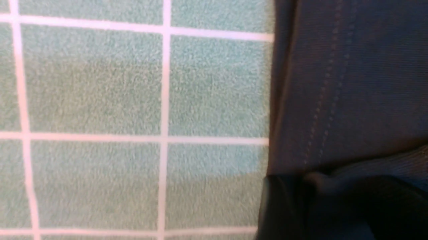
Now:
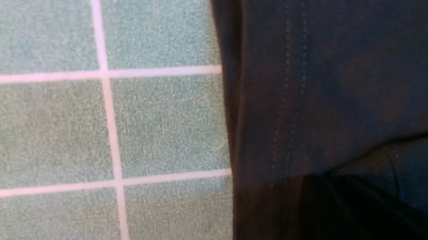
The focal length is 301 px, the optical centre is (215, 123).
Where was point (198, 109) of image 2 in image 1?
[247, 75]
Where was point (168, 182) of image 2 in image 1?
[210, 144]
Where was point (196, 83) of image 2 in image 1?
[249, 49]
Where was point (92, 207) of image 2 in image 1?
[134, 161]
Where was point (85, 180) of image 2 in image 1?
[133, 133]
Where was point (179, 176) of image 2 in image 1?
[220, 140]
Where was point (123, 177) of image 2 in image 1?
[168, 134]
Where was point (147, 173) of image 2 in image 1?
[191, 133]
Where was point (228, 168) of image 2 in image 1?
[267, 138]
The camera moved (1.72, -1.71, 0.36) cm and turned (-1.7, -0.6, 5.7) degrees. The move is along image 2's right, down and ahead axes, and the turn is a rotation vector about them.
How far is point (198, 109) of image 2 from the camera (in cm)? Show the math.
In image 1: (247, 75)
Lens distortion: small
Without the rotation = (247, 75) rotated by (1.7, 0.6, -5.7) degrees = (245, 63)
Shift in x = 245 - 198 = 47 px
Pixels from centre = 245 - 215 = 30 px
Depth = (focal length · move right - pixels from centre · move ahead) / shift = (301 · 1.72 - 30 · 0.36) / 47 = (517.72 - 10.8) / 47 = 506.92 / 47 = 10.8 cm
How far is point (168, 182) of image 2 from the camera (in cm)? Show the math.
In image 1: (210, 144)
Lens distortion: small
Without the rotation = (210, 144) rotated by (1.7, 0.6, -5.7) degrees = (215, 135)
Shift in x = 215 - 168 = 47 px
Pixels from centre = 215 - 215 = 0 px
Depth = (focal length · move right - pixels from centre · move ahead) / shift = (301 · 1.72 - 0 · 0.36) / 47 = (517.72 - 0) / 47 = 517.72 / 47 = 11.0 cm
